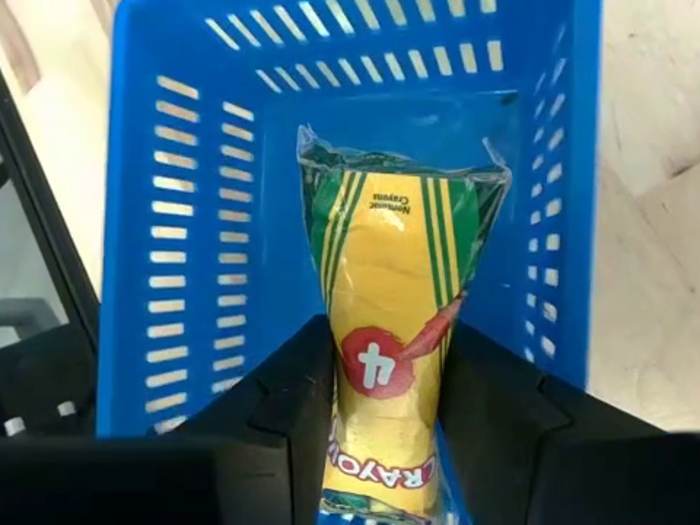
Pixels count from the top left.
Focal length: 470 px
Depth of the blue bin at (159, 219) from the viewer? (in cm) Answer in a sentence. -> The camera sees the blue bin at (159, 219) at a depth of 12.8 cm.
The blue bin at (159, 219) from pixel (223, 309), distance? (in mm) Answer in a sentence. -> The actual distance between the blue bin at (159, 219) and pixel (223, 309) is close to 35 mm.
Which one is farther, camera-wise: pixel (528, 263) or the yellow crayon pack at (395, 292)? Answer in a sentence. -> Given pixel (528, 263) and the yellow crayon pack at (395, 292), the farther one from the lens is pixel (528, 263).
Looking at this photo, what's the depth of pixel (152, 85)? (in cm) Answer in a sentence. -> Pixel (152, 85) is at a depth of 12.6 cm.
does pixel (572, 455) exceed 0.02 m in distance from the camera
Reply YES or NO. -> YES
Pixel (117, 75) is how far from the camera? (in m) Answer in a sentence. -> From the lens, pixel (117, 75) is about 0.120 m away.
